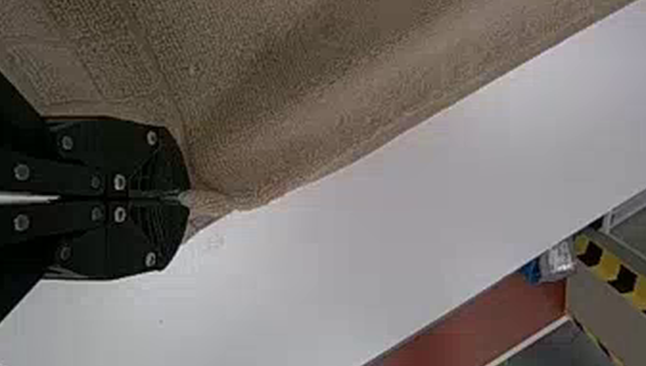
Which is nearer to the camera, would you say: the spot at <485, 167> or the spot at <518, 33>? Tell me briefly. -> It looks like the spot at <518, 33> is nearer.
Which one is more distant from the lens: the spot at <574, 265> or the spot at <217, 292>? Tell me briefly. -> It would be the spot at <574, 265>.
I'd like to know which is nearer the camera: the spot at <518, 365> or the spot at <397, 96>. Tell me briefly. -> It looks like the spot at <397, 96> is nearer.
Could you estimate how far the spot at <597, 52> is from the camera, in cm? Tell me briefly. -> It's 35.3 cm away.
Say how far the spot at <574, 265> is from the spot at <518, 33>. I need it in cm. Tell me briefly. -> Estimated: 208.0 cm.
